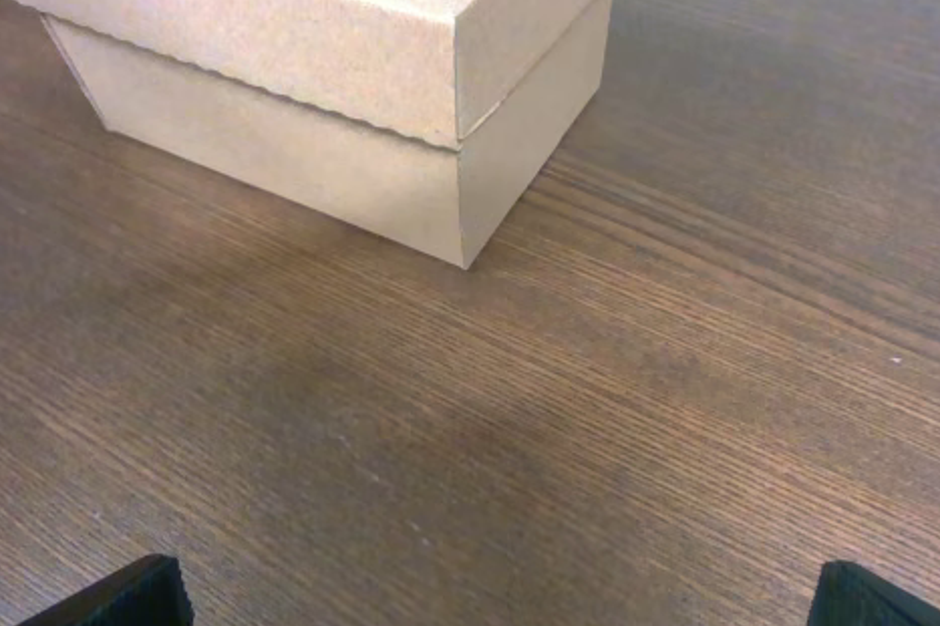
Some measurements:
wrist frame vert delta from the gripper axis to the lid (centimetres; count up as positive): 7.0
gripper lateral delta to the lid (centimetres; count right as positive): -2.9
